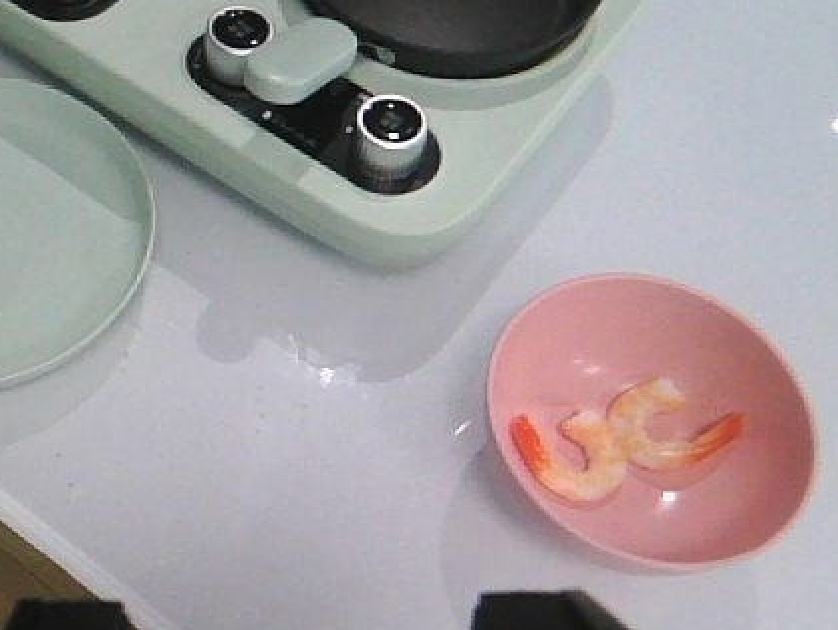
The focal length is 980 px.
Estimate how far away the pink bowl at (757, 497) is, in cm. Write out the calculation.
Actual size: about 13.0 cm
Opposite edges: (511, 321), (789, 523)
Size in the image = sqrt((789 - 511)^2 + (523 - 321)^2) = 344 px
Depth = focal length * actual size / size in the image = 980 * 13.0 / 344 = 37.0 cm
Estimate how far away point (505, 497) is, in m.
0.44
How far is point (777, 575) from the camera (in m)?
0.43
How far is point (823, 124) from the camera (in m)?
0.56
